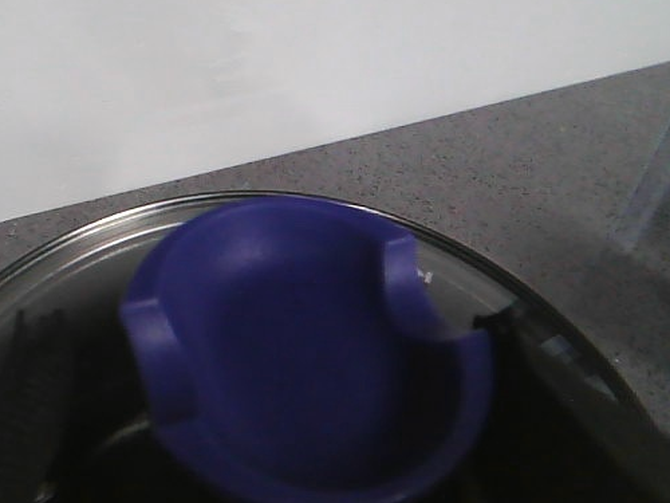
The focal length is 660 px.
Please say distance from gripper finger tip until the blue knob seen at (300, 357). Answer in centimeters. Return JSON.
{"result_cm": 0.7}

